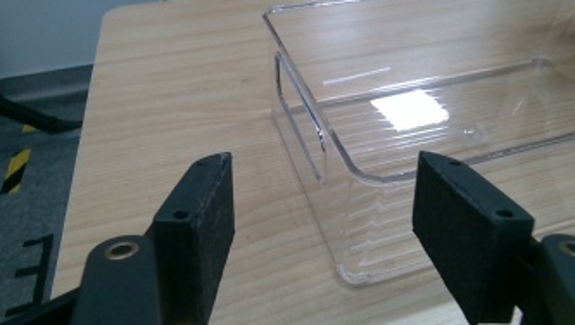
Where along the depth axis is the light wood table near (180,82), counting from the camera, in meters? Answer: 0.324 m
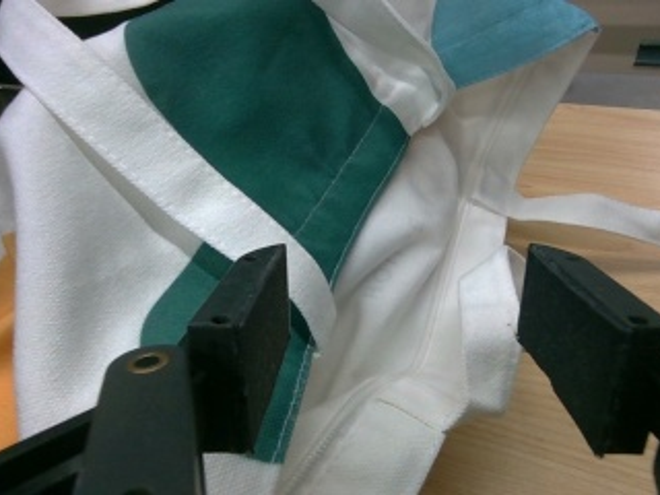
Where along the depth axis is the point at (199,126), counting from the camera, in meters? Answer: 0.197 m
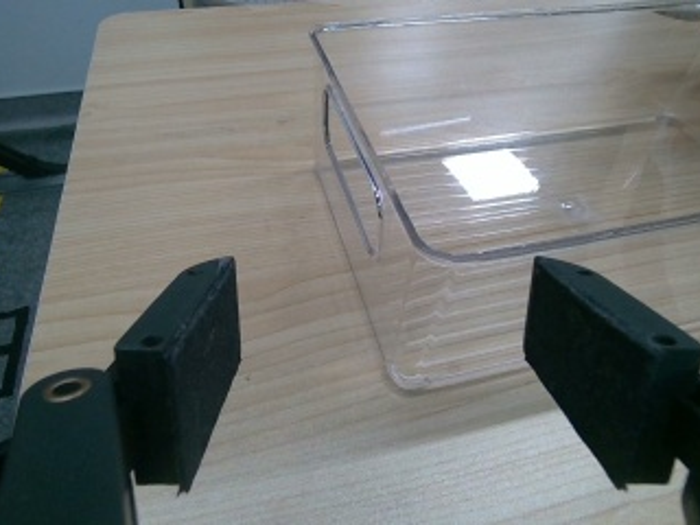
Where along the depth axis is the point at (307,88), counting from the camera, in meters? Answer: 0.345 m
